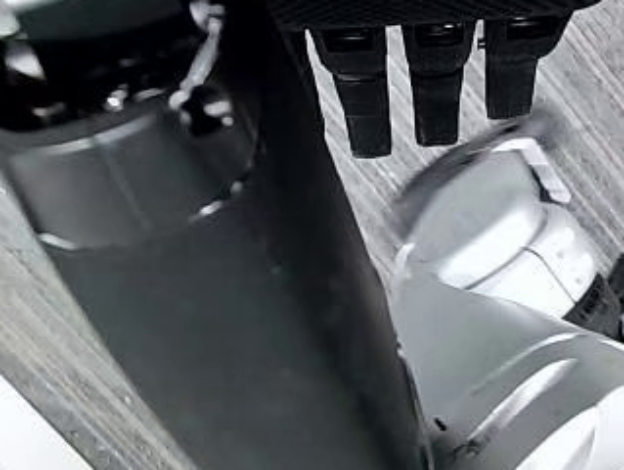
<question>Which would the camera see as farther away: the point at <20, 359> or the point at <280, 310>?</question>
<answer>the point at <20, 359></answer>
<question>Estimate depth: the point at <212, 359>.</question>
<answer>7.3 cm</answer>
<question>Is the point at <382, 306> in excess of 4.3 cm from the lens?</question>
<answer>yes</answer>
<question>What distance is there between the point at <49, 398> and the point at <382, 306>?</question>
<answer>83.9 cm</answer>
